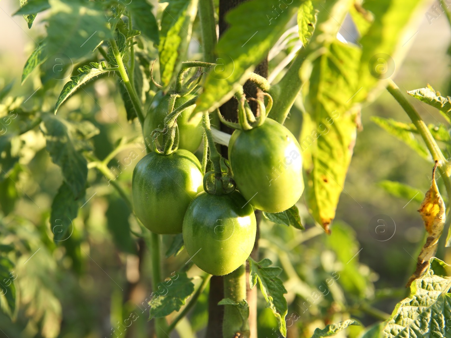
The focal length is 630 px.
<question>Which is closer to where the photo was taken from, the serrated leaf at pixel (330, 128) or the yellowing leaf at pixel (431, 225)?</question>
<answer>serrated leaf</answer>
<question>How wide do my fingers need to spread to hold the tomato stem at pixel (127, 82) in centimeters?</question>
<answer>0.5</answer>
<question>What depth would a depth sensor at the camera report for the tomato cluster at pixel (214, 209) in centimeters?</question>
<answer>41.0</answer>
